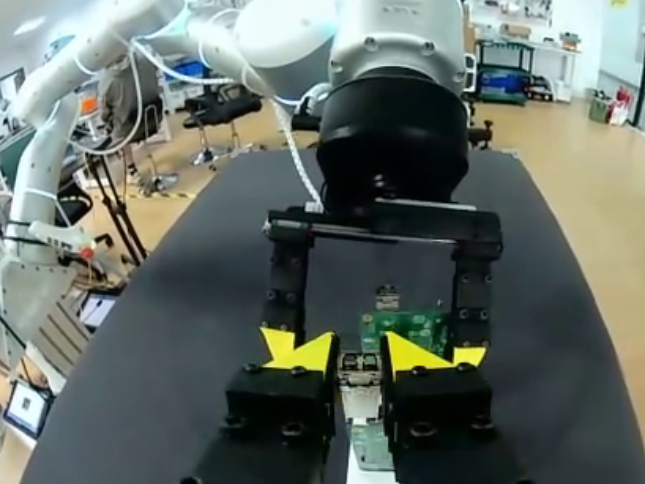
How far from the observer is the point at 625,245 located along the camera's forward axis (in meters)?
1.247

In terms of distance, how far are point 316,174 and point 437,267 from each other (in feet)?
1.097

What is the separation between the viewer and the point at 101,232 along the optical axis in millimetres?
2084

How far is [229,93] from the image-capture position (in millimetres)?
2183

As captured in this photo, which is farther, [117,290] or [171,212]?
[171,212]

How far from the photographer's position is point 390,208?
0.510 feet

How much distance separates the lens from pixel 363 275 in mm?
433

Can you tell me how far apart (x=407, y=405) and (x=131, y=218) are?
8.621 feet

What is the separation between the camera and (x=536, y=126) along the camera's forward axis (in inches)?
98.99

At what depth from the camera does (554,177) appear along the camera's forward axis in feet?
5.997

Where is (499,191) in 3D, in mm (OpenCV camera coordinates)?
(315, -88, 534)

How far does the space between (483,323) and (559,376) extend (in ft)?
0.710

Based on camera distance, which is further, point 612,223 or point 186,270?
point 612,223

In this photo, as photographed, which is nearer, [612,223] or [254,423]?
[254,423]

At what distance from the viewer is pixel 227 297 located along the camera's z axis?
17.01 inches

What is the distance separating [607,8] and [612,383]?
4984mm

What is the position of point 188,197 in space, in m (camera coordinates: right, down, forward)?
(-1.004, -0.308, 2.324)

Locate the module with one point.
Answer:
(357, 383)
